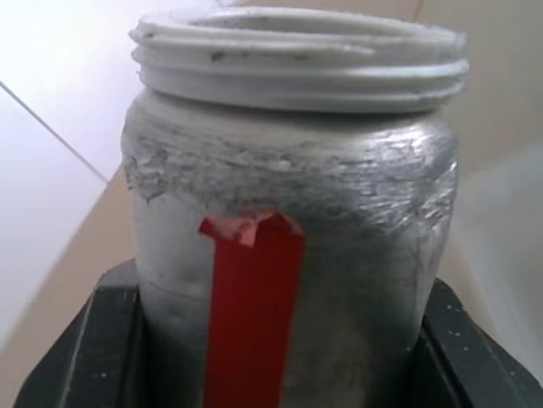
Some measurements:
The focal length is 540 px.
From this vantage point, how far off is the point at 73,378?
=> 60mm
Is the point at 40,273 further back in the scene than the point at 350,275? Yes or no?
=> yes
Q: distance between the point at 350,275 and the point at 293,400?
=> 18mm
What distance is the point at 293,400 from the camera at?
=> 66mm
